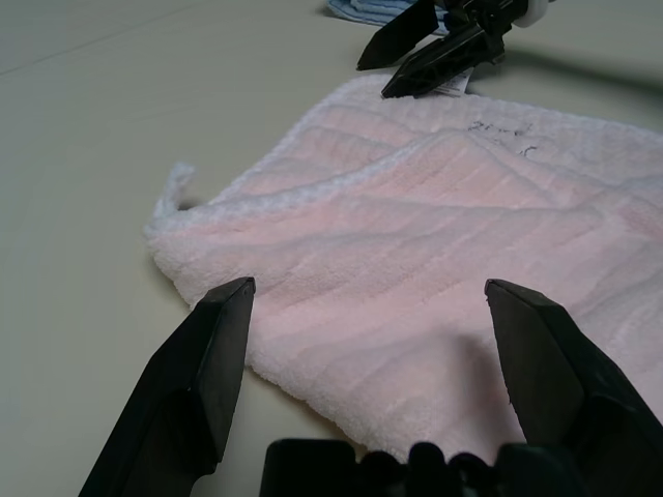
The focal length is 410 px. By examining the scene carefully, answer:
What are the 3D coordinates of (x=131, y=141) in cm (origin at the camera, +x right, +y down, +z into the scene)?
(-13.3, -7.5, 27.0)

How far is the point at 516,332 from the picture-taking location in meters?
0.103

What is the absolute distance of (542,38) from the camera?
16.68 inches

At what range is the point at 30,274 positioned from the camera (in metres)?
0.190

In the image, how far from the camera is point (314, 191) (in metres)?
0.207

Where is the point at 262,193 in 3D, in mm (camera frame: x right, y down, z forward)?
(-38, -33, 223)

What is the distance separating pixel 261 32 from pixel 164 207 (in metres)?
0.295

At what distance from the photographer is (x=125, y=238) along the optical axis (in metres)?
0.207

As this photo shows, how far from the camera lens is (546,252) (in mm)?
195

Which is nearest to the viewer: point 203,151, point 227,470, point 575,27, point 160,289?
point 227,470

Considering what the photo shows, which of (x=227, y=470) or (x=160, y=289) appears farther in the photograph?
(x=160, y=289)

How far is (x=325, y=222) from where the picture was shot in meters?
0.200

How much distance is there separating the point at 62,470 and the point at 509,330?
147mm

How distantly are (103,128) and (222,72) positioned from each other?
11.4cm

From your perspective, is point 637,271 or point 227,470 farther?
point 637,271

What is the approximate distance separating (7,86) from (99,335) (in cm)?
28.0

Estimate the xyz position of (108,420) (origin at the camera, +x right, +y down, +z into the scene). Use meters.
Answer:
(-0.080, 0.059, 0.145)

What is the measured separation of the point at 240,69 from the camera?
35.2 centimetres

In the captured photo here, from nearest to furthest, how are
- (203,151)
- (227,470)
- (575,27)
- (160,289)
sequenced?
(227,470), (160,289), (203,151), (575,27)

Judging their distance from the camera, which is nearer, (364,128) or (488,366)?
(488,366)

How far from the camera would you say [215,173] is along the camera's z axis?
24.6 centimetres

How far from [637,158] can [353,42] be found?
10.51 inches

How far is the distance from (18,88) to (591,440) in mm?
419
